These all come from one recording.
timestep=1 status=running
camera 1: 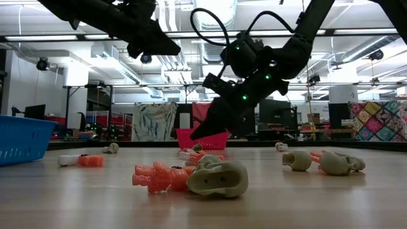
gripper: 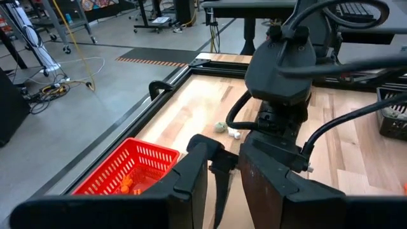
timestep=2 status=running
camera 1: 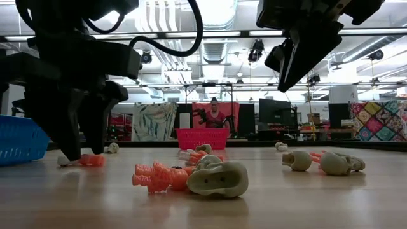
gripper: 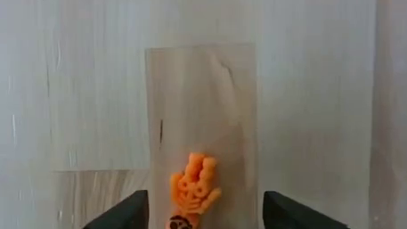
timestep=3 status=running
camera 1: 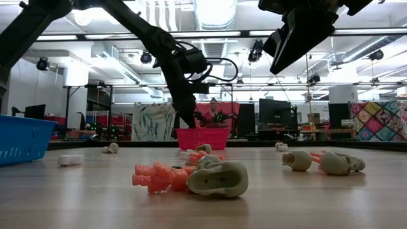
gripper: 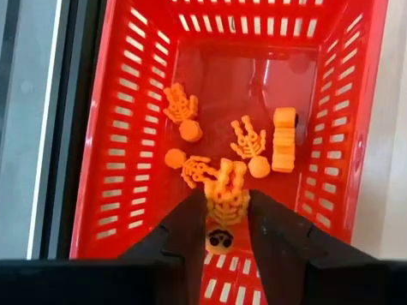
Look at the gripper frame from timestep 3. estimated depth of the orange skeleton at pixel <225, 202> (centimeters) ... 10.1
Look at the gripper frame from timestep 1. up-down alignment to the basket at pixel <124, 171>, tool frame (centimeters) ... down 16.4
